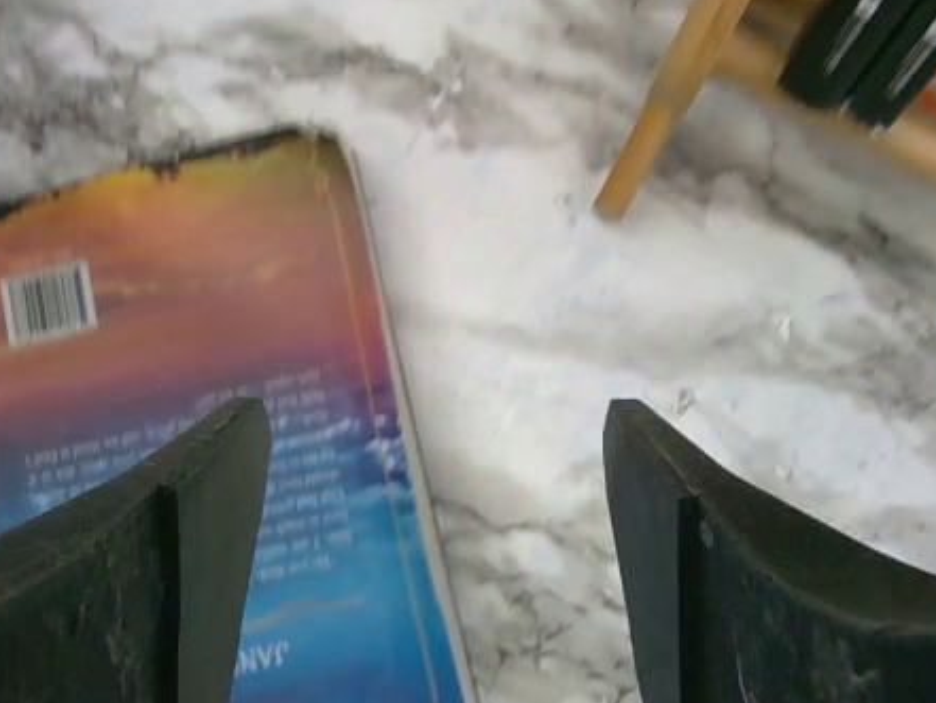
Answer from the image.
my fingertips and the book near (x=164, y=289), less than 8.5 centimetres apart? Write 1 for yes and 0 for no.
0
